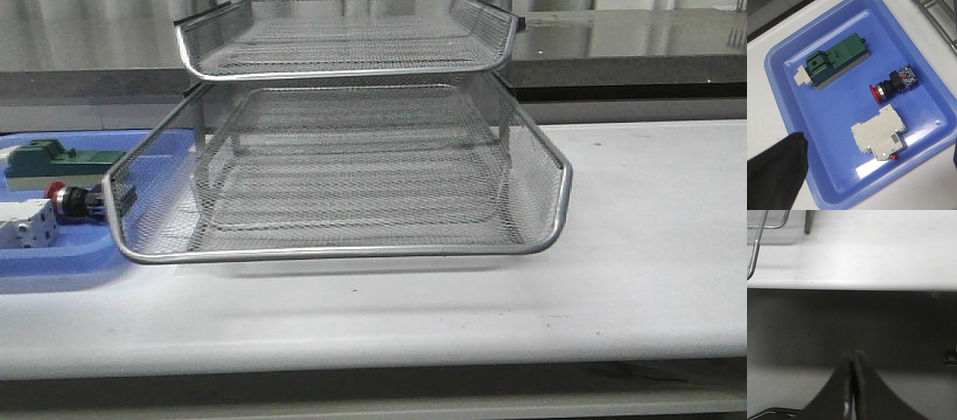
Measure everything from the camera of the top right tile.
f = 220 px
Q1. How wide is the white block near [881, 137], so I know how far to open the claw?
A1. about 74 mm

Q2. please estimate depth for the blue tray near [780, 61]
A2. about 423 mm

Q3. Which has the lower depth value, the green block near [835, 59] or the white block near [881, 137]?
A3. the white block

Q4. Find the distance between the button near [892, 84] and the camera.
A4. about 340 mm

